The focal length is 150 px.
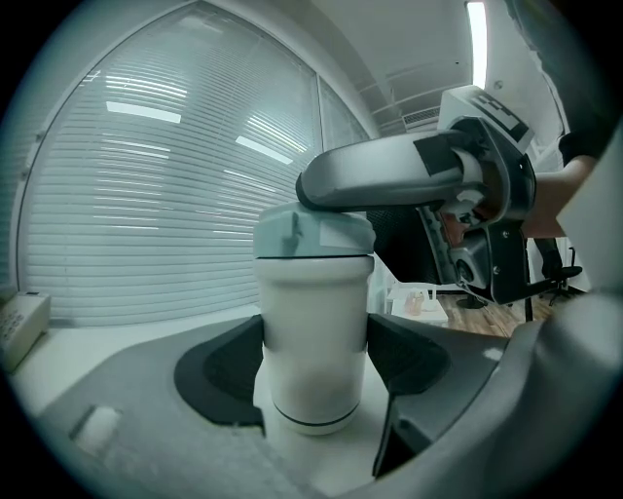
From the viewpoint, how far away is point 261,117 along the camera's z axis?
0.478 meters

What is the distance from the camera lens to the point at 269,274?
0.068 meters

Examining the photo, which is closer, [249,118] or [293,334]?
[293,334]

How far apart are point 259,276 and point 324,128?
111.1 cm

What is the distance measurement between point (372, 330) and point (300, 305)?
0.163 ft

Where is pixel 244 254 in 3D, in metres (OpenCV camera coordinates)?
(-0.216, 0.025, 0.441)

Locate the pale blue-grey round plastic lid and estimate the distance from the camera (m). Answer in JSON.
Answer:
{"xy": [313, 235], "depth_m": 0.064}

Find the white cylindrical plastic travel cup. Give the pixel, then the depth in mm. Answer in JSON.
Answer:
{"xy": [311, 293], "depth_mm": 64}

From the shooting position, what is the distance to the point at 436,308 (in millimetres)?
885

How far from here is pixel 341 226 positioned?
0.067 metres

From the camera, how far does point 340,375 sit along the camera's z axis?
0.070m

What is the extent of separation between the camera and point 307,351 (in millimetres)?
66

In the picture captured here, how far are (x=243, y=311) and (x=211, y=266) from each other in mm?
165

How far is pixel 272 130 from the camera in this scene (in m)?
0.522

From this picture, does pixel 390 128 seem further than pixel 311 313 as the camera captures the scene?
Yes

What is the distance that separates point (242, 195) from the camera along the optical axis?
44.0 cm

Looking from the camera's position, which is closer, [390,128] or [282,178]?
[282,178]

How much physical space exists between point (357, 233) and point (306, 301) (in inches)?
1.61

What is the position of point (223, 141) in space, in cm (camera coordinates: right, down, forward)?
(-29.3, -34.6, 37.6)
